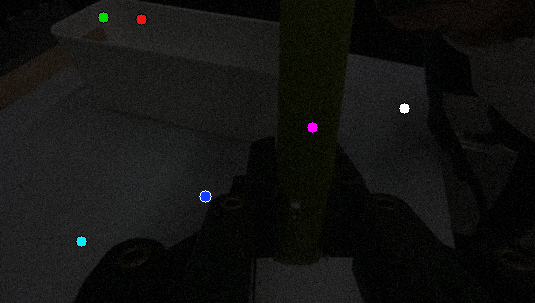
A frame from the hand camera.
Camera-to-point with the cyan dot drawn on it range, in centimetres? 22
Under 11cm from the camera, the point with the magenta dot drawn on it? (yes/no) yes
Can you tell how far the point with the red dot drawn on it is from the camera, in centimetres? 32
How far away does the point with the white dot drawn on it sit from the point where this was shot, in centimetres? 35
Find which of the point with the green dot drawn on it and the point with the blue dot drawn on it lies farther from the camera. point with the green dot drawn on it
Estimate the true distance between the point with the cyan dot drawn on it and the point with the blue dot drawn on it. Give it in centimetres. 10
